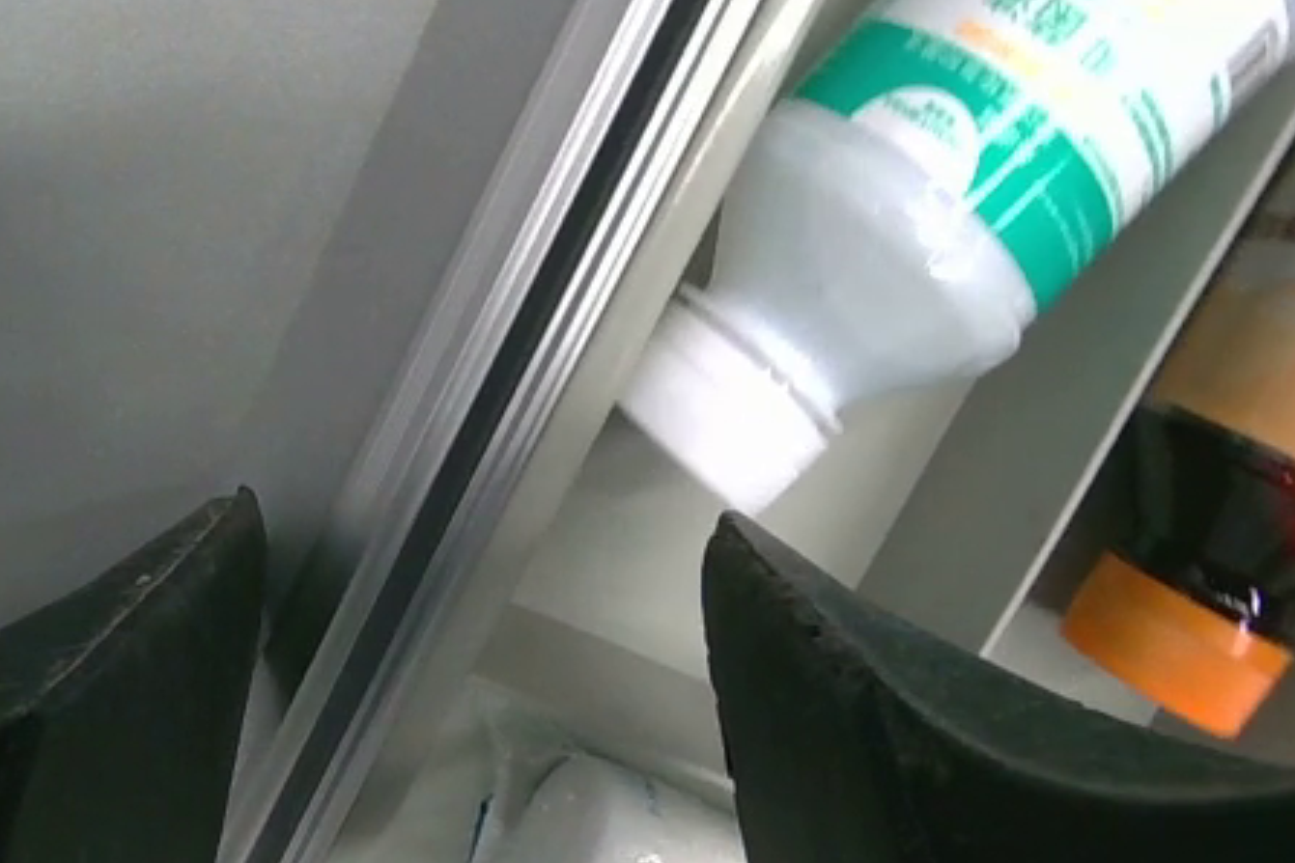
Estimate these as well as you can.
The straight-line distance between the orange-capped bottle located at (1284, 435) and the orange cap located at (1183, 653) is 3.8 cm.
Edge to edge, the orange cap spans 1.6 cm.
